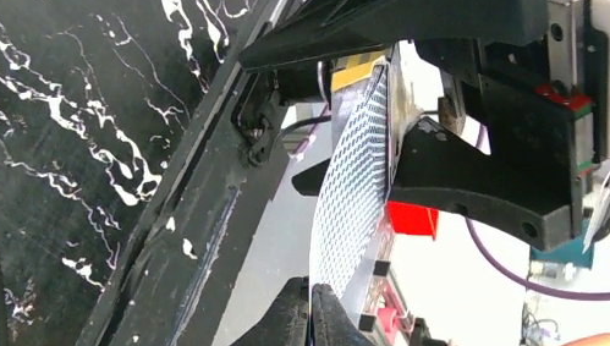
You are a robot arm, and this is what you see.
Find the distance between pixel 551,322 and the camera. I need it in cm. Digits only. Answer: 248.6
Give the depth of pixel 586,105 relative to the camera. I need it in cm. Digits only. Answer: 17.3
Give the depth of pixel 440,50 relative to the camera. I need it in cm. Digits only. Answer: 23.0
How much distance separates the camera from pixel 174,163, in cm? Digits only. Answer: 44.7
